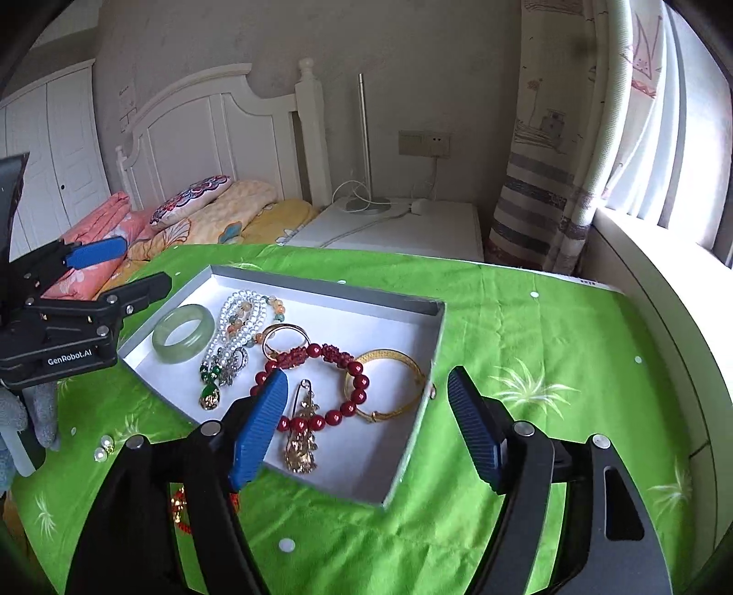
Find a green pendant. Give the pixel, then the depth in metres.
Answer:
[210, 396], 0.197 metres

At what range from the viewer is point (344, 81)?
2.454 feet

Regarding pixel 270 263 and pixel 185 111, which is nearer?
pixel 270 263

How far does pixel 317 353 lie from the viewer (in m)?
0.211

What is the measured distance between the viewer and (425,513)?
130 mm

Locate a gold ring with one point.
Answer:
[285,343]

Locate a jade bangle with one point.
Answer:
(184,333)

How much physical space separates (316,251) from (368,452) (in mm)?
278

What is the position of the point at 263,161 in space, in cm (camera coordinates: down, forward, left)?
(-56.8, 97.5, 42.2)

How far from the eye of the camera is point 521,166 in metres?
0.531

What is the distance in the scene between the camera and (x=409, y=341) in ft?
0.785

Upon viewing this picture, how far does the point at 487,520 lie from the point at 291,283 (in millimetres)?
270

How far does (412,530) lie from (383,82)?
1.050m

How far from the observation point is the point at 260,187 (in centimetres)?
99.1

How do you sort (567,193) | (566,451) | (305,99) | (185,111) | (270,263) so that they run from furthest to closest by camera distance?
(185,111)
(305,99)
(567,193)
(270,263)
(566,451)

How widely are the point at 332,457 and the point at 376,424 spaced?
0.038 metres

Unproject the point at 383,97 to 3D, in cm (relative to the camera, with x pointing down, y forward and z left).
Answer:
(-68.5, 75.8, -4.7)

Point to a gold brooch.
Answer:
(300, 440)

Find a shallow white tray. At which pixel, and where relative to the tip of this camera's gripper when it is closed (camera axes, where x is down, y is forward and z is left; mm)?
[348,476], offset (73, 24, 14)

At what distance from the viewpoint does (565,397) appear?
0.178 m

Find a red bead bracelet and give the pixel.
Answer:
(330,389)

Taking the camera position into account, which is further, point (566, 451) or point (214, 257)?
point (214, 257)

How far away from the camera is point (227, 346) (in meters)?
0.228
